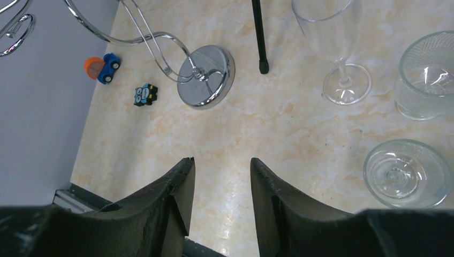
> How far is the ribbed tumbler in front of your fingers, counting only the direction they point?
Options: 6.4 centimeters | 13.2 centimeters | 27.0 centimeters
13.2 centimeters
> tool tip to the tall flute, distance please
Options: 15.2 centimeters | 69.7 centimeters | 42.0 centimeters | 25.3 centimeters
15.2 centimeters
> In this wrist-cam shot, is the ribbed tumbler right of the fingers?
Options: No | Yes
Yes
